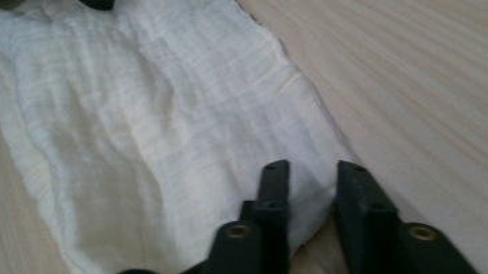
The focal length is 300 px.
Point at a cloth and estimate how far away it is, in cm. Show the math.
Position in the image: (166, 115)
Opposite edges: (14, 160), (315, 90)
Size in pixels = √((315 - 14)² + (160 - 90)²) = 309 px
True size ≈ 15.6 cm
Depth = focal length · true size / size in pixels = 300 · 15.6 / 309 = 15.1 cm
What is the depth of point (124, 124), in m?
0.14
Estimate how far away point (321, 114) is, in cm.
12.5
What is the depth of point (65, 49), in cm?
16.8
